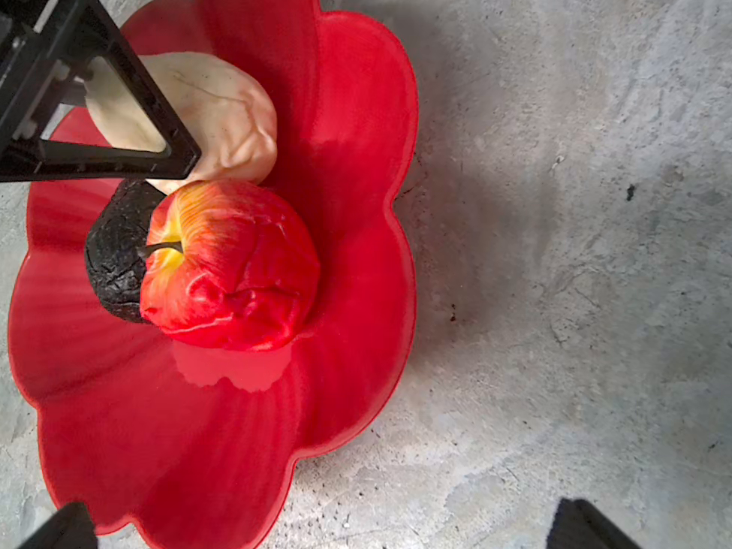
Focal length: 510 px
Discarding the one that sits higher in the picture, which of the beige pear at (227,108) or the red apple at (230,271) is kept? The red apple
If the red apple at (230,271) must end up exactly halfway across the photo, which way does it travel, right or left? Right
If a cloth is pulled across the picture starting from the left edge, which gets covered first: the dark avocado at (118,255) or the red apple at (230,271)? The dark avocado
